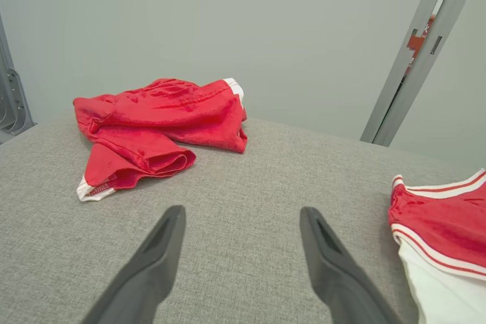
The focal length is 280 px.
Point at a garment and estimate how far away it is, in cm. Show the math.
Pixel: (131, 121)
Endpoints: (92, 147), (245, 113)
Size in pixels = √((245 - 92)² + (147 - 113)²) = 157 px
Real size ≈ 16.3 cm
Distance = focal length × real size / size in pixels = 280 × 16.3 / 157 = 29.1 cm
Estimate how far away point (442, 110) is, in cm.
62.9
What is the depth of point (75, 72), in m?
0.76
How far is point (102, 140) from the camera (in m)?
0.28
